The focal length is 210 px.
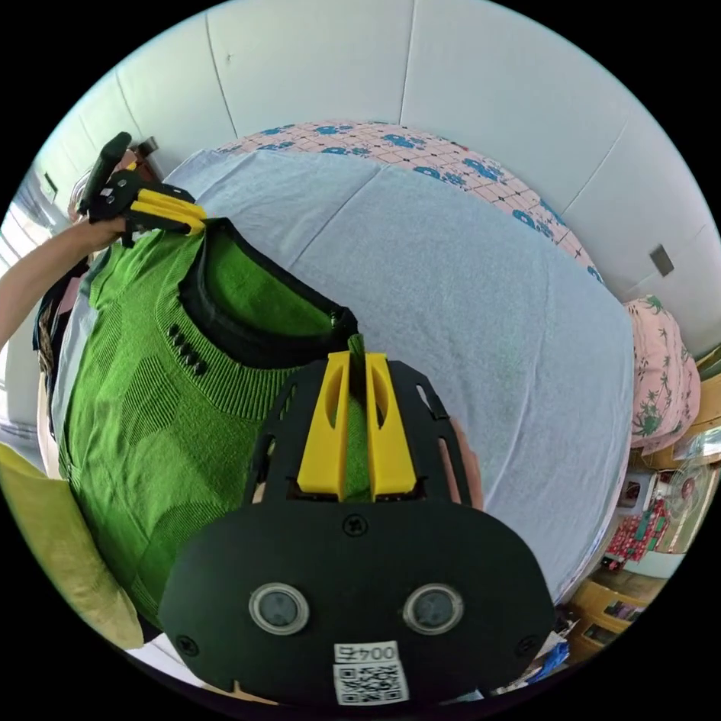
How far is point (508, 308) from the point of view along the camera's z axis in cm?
19.1

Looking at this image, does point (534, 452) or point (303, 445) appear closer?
point (303, 445)

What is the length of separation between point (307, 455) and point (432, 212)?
0.295m

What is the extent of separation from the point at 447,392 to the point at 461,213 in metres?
0.243

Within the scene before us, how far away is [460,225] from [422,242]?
0.236 ft

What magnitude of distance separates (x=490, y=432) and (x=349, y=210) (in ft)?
0.931

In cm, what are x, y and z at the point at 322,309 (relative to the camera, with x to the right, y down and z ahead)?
(-3.3, -4.4, 17.8)

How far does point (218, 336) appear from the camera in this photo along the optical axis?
0.173m

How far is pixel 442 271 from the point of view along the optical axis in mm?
200

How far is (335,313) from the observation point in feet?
0.574

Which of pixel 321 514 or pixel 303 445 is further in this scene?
pixel 303 445

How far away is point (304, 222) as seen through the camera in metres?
0.216

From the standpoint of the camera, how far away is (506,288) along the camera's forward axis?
7.77 inches

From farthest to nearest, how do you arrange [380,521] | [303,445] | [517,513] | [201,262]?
[201,262] > [517,513] > [303,445] > [380,521]

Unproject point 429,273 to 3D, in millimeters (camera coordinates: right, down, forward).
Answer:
(70, -88, 198)

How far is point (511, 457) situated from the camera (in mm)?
152

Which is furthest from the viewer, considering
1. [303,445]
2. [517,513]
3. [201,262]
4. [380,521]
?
[201,262]

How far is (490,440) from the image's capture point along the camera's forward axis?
6.18 inches

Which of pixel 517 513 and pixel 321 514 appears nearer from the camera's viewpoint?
pixel 321 514

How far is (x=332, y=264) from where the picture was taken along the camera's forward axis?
0.199 metres

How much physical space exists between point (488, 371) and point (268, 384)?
0.193 metres

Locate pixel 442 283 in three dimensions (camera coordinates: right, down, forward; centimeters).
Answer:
(8.3, -7.7, 19.6)

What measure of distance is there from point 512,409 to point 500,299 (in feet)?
0.376
